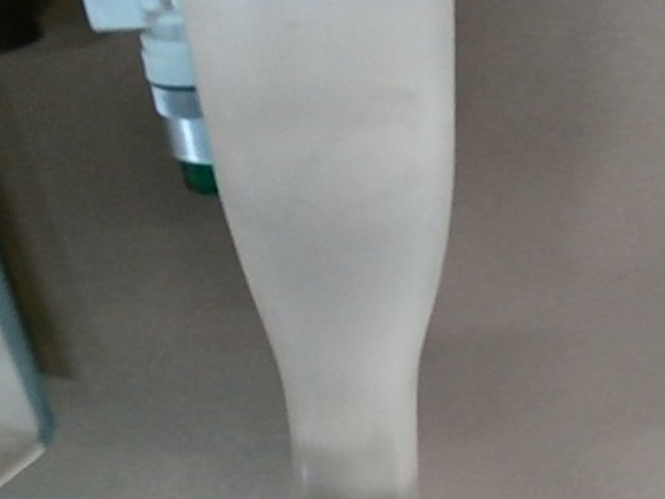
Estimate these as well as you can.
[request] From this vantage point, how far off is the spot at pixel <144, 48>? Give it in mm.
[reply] about 160 millimeters
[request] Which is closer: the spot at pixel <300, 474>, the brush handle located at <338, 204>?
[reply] the brush handle located at <338, 204>
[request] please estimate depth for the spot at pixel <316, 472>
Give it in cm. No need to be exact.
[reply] about 15 centimeters
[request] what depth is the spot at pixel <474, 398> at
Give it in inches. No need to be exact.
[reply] about 8 inches
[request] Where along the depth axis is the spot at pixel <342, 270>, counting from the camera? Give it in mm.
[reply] about 133 millimeters
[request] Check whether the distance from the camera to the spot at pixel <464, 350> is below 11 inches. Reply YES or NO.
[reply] YES
